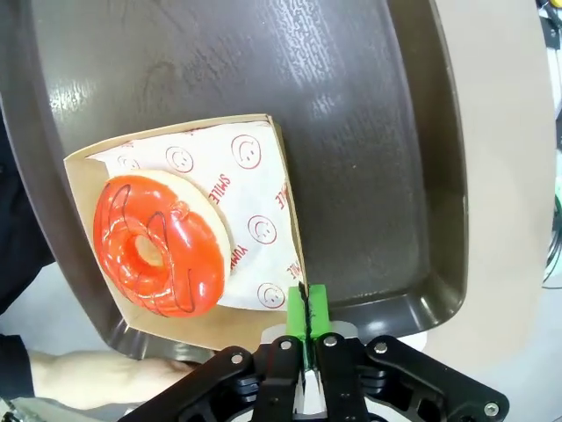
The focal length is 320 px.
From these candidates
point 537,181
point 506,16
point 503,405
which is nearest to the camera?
point 503,405

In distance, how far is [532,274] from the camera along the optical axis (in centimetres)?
41.6

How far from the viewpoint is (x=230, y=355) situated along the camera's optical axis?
100mm

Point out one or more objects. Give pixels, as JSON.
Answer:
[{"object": "red donut", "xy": [159, 247]}, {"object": "dark serving tray", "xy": [369, 158]}, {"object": "shallow cardboard tray", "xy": [287, 198]}]

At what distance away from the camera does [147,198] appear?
0.526ft

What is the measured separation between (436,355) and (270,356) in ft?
1.78

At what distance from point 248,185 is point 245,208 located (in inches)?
0.49

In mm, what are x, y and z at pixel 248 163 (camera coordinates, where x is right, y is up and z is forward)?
(-16, 26, 160)

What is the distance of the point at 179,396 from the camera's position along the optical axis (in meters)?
0.08

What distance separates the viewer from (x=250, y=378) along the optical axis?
3.70 inches

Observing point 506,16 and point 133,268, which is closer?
point 133,268

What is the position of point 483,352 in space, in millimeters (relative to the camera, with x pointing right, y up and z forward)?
(398, -268, 492)

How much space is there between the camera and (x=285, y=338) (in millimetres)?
111

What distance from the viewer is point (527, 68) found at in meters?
0.30

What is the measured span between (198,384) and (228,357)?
0.052ft

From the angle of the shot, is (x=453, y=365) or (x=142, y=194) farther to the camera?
(x=453, y=365)

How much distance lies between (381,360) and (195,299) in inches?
4.37

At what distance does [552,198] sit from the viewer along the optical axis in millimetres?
362
